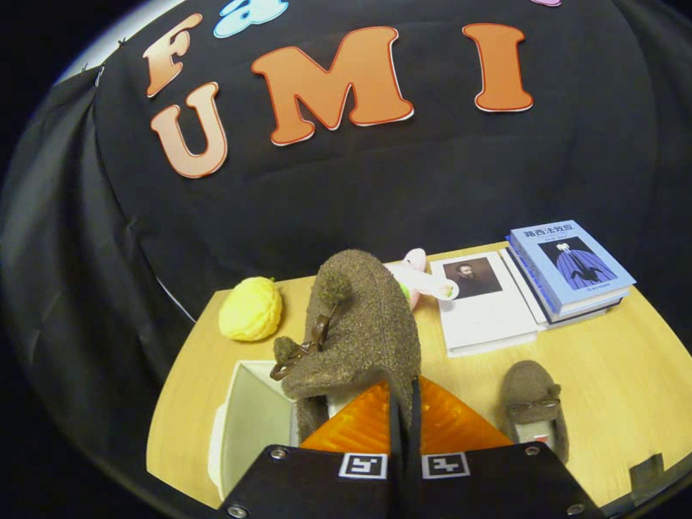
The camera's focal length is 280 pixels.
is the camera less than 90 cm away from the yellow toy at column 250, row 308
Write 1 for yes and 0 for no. 1
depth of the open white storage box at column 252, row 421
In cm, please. Approx. 31 cm
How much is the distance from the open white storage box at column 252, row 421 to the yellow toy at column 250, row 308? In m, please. Approx. 0.29 m
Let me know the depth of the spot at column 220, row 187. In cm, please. Approx. 76 cm
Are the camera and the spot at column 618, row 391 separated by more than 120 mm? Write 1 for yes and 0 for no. 1
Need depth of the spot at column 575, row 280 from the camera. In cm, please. Approx. 35 cm
